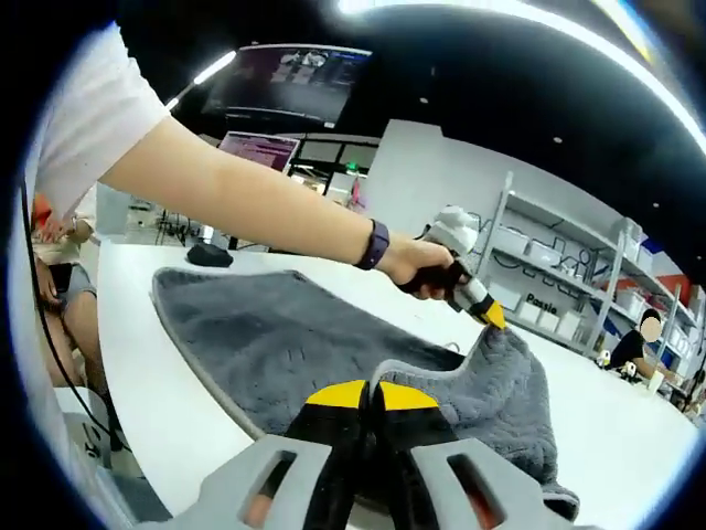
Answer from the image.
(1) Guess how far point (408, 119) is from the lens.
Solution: approximately 255.5 cm
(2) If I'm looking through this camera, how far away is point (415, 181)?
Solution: approximately 261.2 cm
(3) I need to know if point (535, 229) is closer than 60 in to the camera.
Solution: nope
